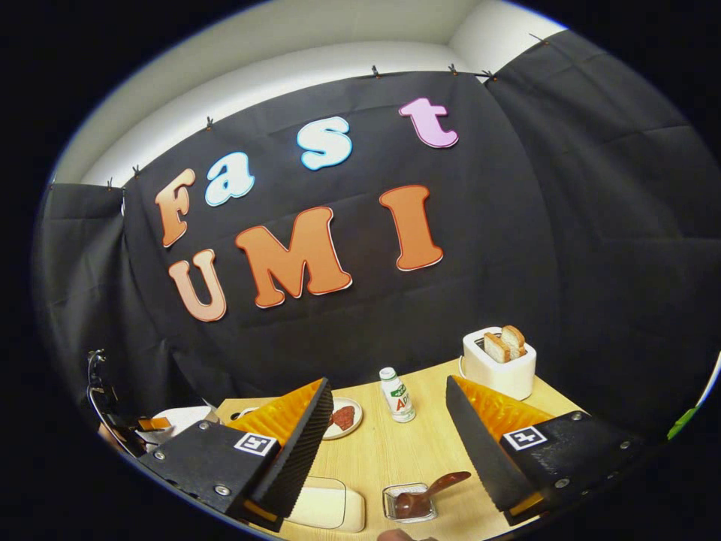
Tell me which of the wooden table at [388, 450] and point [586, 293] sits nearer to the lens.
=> wooden table at [388, 450]
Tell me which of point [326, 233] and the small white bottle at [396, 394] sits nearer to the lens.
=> small white bottle at [396, 394]
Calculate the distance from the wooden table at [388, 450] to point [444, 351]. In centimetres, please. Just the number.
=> 52.3
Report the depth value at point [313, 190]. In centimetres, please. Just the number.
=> 79.9
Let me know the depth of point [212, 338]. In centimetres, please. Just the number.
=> 88.9
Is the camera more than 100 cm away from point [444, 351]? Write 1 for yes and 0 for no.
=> 0
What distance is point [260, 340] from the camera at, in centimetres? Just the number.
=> 87.0
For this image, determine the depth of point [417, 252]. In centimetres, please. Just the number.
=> 81.2
